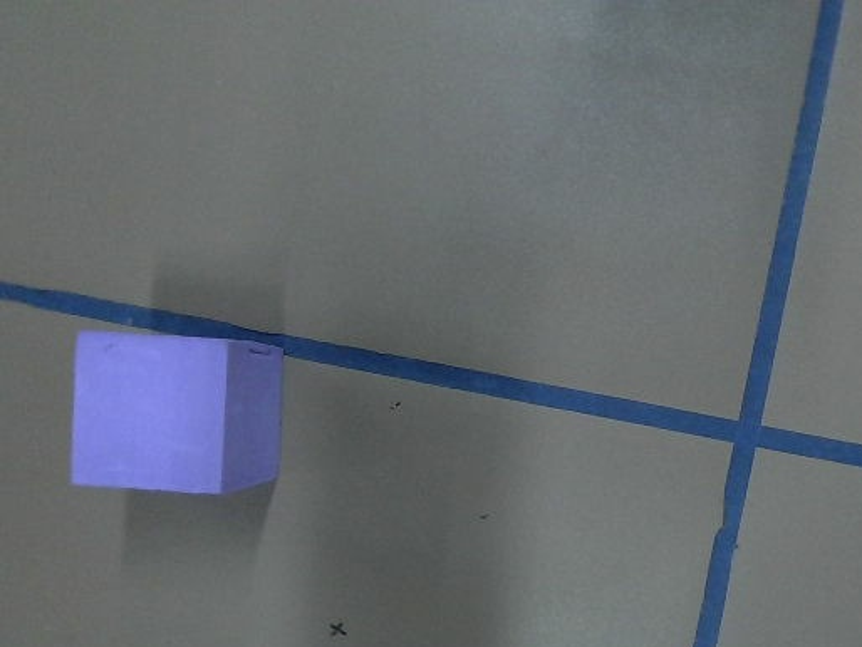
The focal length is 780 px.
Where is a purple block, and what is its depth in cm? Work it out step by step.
Location: (176, 414)
Edge pixels: (74, 408), (280, 419)
Apparent size = sqrt((280 - 74)**2 + (419 - 408)**2) = 206 px
True size ~ 8.2 cm
Depth = focal length * true size / apparent size = 780 * 8.2 / 206 = 31.0 cm
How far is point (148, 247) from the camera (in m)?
0.359
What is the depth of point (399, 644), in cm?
36.1
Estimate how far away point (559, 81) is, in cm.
35.5
